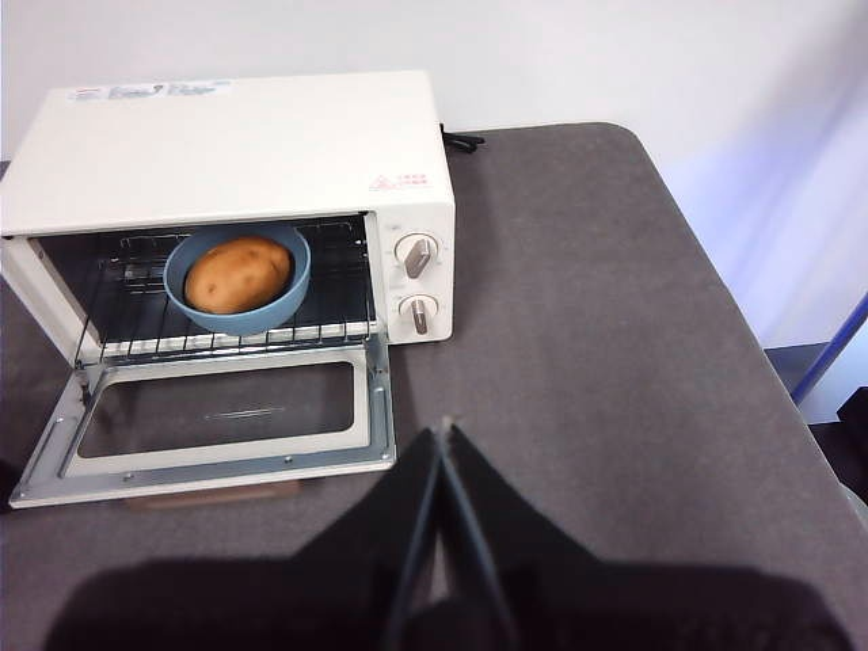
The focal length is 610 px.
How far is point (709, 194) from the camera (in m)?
1.100
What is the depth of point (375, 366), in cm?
58.0
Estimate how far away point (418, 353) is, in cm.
63.6
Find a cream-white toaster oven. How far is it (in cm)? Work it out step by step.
Location: (246, 151)
Endpoints: (19, 299), (453, 276)
Size in pixels = sqrt((453 - 19)^2 + (299 - 276)^2) = 435 px
True size: about 35.5 cm
Distance from the camera = focal length * true size / size in pixels = 610 * 35.5 / 435 = 49.8 cm
